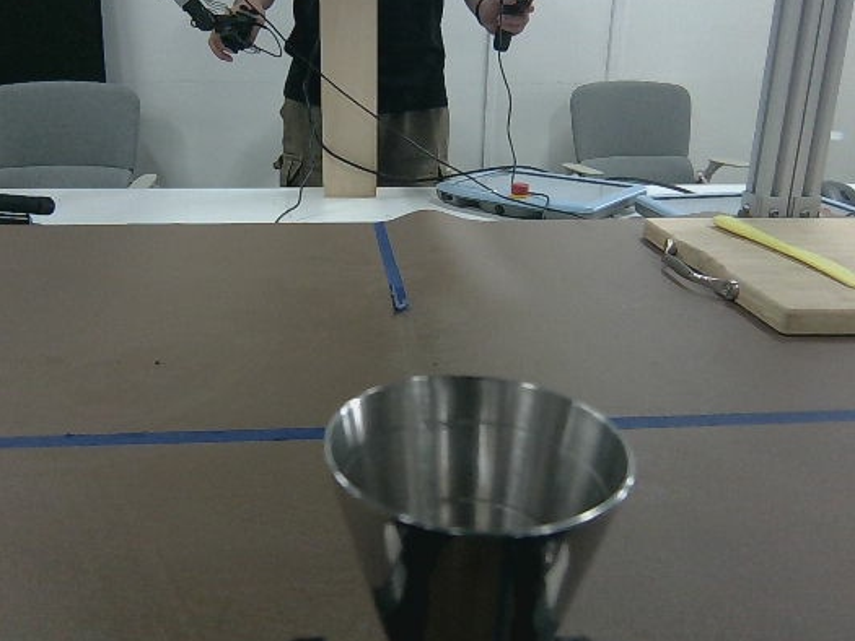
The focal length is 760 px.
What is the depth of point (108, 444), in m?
0.340
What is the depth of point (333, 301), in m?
0.521
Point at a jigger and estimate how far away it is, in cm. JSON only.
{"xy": [479, 485], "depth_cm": 14.3}
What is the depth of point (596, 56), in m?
2.608
